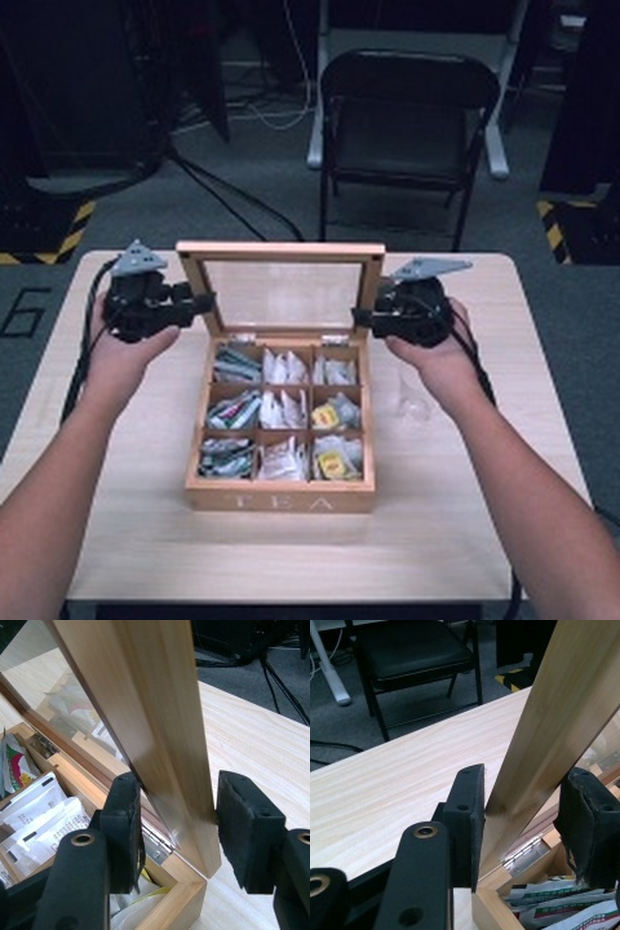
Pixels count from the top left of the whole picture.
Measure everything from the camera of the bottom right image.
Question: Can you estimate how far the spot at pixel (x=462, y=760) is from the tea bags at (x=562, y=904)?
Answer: 9.5 inches.

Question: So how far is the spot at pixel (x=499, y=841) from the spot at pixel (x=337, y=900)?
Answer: 3.4 inches.

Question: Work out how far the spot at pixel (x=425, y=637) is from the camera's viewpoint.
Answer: 45.4 inches.

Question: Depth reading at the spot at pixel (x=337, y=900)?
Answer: 2.3 inches.

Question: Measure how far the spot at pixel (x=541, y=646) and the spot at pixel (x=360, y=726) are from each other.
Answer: 40.6 inches.

